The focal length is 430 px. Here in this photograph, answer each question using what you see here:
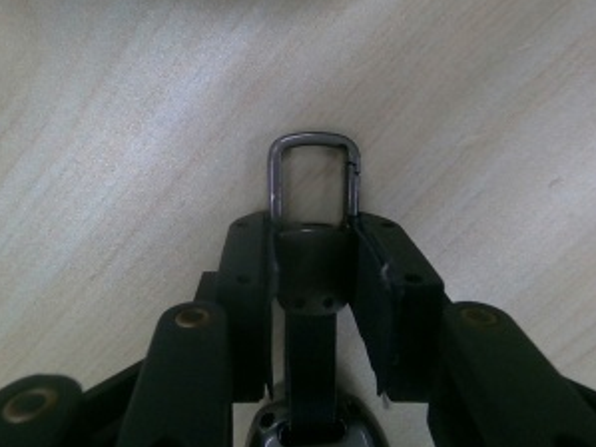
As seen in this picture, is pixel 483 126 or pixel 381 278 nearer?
pixel 381 278

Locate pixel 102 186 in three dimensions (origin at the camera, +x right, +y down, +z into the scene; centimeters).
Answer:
(-4.7, -0.9, 10.2)

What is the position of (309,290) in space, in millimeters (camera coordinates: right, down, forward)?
(2, 14, 89)

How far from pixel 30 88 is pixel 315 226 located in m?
0.072

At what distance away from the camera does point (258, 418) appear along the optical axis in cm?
9.5

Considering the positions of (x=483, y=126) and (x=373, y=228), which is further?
(x=483, y=126)

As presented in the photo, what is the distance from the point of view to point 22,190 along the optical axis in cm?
10.0

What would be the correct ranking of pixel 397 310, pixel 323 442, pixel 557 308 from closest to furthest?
1. pixel 397 310
2. pixel 323 442
3. pixel 557 308

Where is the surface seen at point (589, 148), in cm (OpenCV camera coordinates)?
(7.1, -1.8, 10.9)

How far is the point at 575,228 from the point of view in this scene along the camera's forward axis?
11.4 centimetres

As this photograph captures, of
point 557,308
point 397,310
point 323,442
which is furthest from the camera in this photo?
point 557,308

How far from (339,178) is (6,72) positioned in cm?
8.1

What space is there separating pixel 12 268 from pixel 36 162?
28mm

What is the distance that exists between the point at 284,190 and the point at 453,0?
57 mm

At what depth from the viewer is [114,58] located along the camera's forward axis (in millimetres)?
95

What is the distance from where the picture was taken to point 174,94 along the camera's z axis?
0.322ft

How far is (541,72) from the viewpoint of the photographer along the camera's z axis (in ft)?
0.340

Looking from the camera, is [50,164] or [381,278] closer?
[381,278]

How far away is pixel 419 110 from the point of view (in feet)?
0.340

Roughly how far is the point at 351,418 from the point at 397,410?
1.14 inches

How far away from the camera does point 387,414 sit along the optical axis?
12.0 cm

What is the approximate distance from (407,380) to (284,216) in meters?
0.042

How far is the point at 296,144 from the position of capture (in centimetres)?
10.2
